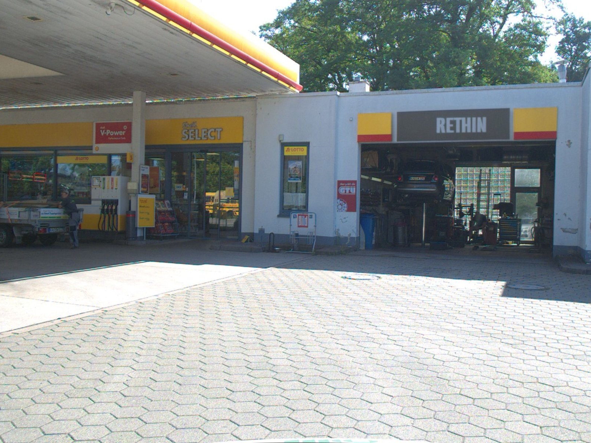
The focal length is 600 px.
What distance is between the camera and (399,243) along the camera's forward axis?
18.8 metres

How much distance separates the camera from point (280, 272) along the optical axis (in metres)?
11.0

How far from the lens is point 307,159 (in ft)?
59.5

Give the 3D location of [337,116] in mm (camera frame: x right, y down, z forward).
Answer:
(1247, -2995, 17825)

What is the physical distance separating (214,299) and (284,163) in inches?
418

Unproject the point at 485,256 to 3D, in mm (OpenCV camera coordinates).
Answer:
(4617, 809, 14450)

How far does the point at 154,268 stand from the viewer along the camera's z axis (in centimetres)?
1145

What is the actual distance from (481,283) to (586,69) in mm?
7463

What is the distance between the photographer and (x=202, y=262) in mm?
12755

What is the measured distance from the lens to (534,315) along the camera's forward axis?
7.42m

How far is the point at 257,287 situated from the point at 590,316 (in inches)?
183

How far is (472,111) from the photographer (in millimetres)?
16556

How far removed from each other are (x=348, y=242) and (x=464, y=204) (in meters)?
10.1

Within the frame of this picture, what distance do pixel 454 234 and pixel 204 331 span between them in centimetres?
1918

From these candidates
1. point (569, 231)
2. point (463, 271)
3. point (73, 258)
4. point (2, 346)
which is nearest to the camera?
point (2, 346)

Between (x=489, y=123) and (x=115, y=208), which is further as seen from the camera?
(x=115, y=208)

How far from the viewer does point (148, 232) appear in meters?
20.6

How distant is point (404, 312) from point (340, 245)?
9070mm

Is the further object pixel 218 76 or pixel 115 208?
pixel 115 208

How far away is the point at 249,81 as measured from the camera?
58.6 ft

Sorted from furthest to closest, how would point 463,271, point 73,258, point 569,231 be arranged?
point 569,231
point 73,258
point 463,271

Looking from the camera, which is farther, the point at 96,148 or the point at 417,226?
the point at 417,226

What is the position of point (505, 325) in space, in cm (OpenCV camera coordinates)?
(239, 113, 678)
